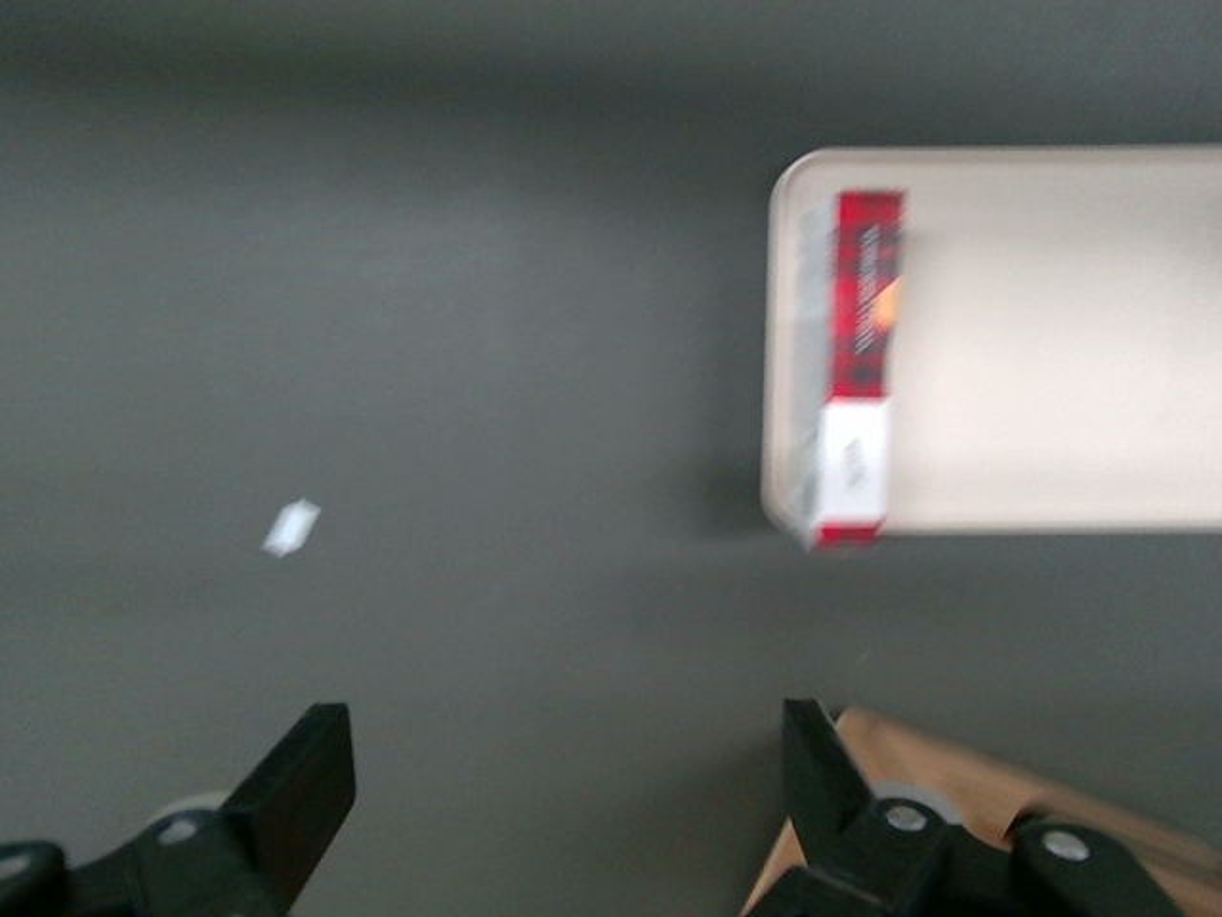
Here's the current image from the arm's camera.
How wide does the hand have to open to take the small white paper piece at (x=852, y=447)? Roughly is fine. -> My estimate is 4 centimetres.
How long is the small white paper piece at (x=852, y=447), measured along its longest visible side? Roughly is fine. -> Looks like 8 centimetres.
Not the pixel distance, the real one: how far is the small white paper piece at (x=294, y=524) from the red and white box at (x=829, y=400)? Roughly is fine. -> It comes to 40 centimetres.
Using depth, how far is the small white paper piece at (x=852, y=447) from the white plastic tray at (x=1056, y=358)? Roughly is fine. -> Roughly 21 centimetres.
